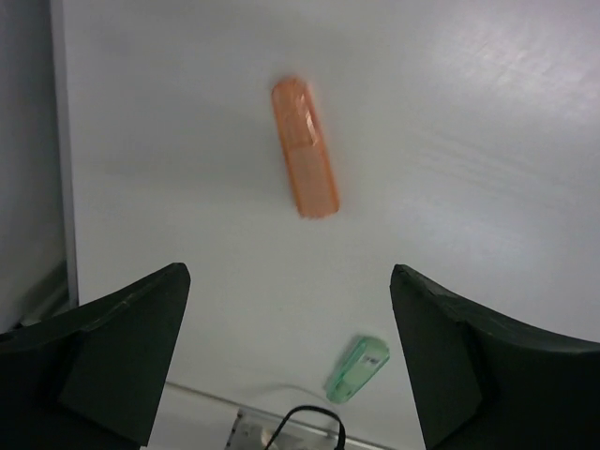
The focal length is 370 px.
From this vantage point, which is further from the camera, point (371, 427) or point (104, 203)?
point (371, 427)

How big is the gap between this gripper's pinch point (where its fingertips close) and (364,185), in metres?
0.10

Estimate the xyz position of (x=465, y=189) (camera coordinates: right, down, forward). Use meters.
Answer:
(0.101, -0.025, 0.226)

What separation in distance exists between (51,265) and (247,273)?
0.854 feet

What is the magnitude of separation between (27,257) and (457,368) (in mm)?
427

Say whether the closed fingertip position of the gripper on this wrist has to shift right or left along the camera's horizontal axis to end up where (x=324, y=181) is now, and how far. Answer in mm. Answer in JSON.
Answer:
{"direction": "right", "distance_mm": 20}

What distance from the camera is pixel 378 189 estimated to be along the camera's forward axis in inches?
9.19

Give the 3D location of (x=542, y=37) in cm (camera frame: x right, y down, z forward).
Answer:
(11.9, -9.6, 18.0)

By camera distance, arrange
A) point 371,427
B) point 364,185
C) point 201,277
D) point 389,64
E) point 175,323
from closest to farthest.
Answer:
1. point 175,323
2. point 389,64
3. point 364,185
4. point 201,277
5. point 371,427

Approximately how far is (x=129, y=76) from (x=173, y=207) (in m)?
0.09

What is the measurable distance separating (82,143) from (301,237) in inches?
6.37

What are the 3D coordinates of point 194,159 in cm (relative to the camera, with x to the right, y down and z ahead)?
(-7.1, -4.6, 23.9)

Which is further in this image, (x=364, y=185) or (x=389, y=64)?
(x=364, y=185)

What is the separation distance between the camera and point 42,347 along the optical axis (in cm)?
6.7

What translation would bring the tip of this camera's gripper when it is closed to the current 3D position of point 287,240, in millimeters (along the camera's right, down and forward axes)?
(-5, -9, 113)

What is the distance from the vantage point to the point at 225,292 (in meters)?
0.29

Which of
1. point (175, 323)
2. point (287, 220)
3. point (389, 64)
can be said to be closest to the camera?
point (175, 323)

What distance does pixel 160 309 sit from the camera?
0.12 metres

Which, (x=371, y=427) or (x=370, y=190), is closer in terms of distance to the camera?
(x=370, y=190)

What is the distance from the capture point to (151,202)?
26.0cm

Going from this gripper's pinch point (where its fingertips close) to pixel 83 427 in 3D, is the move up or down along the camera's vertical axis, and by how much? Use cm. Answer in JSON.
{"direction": "down", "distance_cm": 2.7}

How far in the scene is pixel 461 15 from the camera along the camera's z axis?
180 mm

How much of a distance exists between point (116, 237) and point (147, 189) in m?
0.06

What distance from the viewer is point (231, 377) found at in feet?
1.16

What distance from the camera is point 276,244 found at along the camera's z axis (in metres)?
0.27

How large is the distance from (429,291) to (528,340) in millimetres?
39

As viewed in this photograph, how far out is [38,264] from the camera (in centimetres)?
38.5
